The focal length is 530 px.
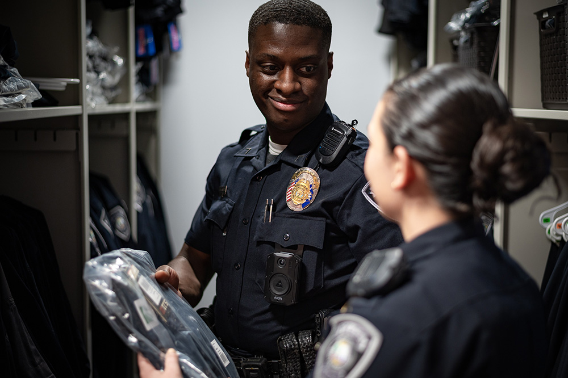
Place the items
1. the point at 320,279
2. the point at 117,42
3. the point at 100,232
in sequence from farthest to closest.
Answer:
the point at 117,42
the point at 100,232
the point at 320,279

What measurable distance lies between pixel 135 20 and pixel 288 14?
1.56 metres

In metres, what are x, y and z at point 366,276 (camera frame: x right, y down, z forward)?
(0.11, 0.11, 0.69)

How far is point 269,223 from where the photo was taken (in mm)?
1310

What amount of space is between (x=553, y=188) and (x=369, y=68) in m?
1.07

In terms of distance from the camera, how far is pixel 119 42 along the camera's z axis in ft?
7.86

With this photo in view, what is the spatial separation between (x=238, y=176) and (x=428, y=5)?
5.14 feet

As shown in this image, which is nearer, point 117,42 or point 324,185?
point 324,185

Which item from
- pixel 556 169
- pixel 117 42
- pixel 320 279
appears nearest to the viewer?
pixel 320 279

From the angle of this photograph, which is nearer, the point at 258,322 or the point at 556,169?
the point at 258,322

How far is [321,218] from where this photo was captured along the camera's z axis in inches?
49.2

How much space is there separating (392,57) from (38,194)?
1775mm

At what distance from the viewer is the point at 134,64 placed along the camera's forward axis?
2512mm

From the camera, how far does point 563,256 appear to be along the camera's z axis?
1.35m

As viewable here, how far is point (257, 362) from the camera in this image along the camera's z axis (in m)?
1.26

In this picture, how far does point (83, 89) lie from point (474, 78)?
52.1 inches

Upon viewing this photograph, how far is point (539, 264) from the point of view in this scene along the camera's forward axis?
1627 millimetres

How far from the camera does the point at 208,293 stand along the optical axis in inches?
61.2

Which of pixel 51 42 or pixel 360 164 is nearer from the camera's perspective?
pixel 360 164

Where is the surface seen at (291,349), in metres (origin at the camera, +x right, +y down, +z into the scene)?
(0.02, 0.38, 1.24)

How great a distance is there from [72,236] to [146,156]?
3.91ft

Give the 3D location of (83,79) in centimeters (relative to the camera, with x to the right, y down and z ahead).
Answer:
(-63, -35, 166)

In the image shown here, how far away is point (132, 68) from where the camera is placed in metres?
2.40
